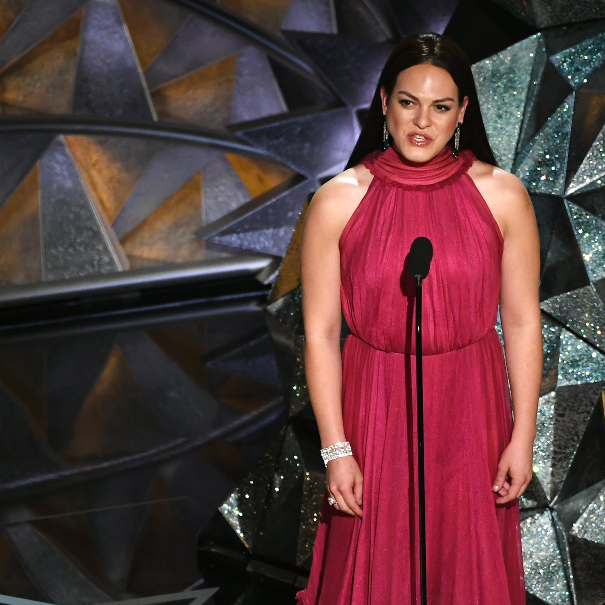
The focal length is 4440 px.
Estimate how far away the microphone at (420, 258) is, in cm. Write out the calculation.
Edges: (423, 236), (413, 278)
Real size across the view: about 7.4 cm
Size in the image = sqrt((423 - 413)^2 + (278 - 236)^2) = 43 px
Depth = focal length * real size / size in the image = 4440 * 7.4 / 43 = 764.1 cm
